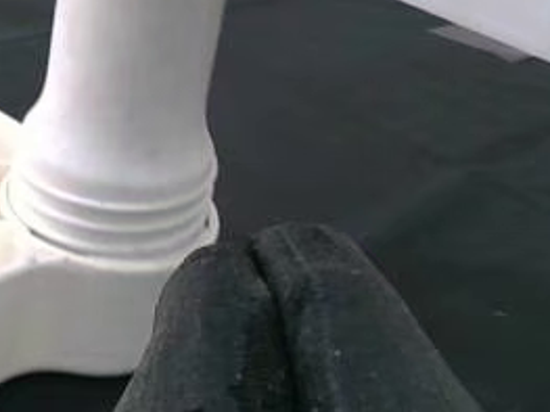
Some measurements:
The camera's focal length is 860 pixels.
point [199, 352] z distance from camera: 71 mm
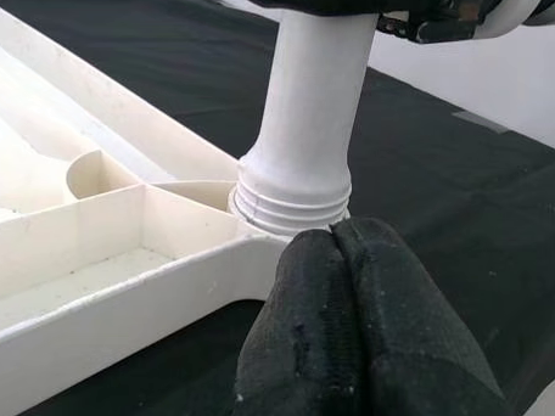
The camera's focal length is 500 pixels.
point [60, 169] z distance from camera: 242 mm
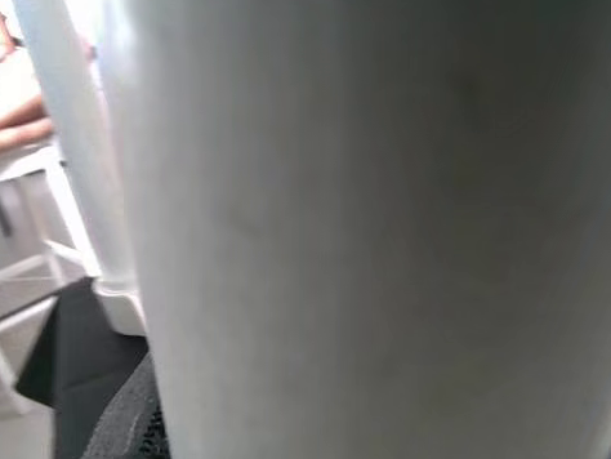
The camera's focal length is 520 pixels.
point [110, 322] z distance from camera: 395 mm
